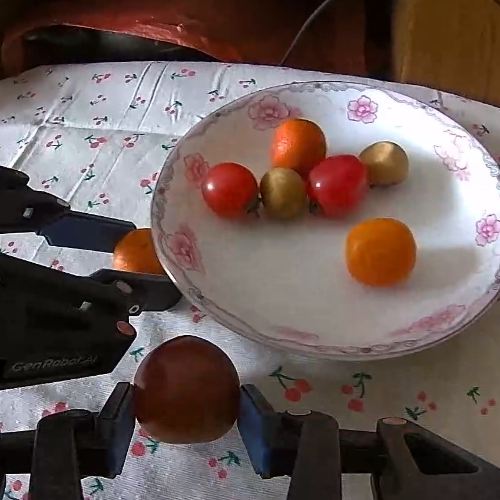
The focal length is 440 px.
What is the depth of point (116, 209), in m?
0.26
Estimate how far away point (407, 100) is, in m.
0.22
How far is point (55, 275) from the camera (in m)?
0.15
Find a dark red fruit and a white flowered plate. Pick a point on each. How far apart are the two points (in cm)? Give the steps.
Dark red fruit: pixel (185, 390), depth: about 13.6 cm
White flowered plate: pixel (450, 202), depth: about 19.9 cm
Difference in the image plane: about 16.0 cm
Depth difference = 19.9 - 13.6 = 6.3 cm
Distance = sqrt(difference in the image plane^2 + depth difference^2) = sqrt(16.0^2 + 6.3^2) = 17.2 cm
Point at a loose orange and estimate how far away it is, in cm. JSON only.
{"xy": [134, 250], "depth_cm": 21.2}
